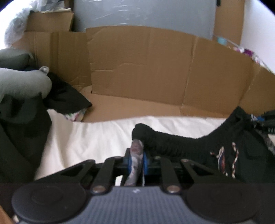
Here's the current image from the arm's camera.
The straight-line distance between the white sheet at [85, 139] and pixel [99, 79] is 8.1 in.
The distance between the camera and pixel [99, 79] comes out to 13.4 in.
Relative to the camera, the white sheet at [85, 139] sits at a depth of 8.1 in.
The range from the camera to pixel [112, 140] is 8.5 in.
The z-distance from the camera to pixel [123, 192] is 2.3 in.
The camera depth at pixel [225, 192] is 1.9 in.
A string stretched from pixel [142, 40] to pixel [123, 192] would measure 12.3 in.
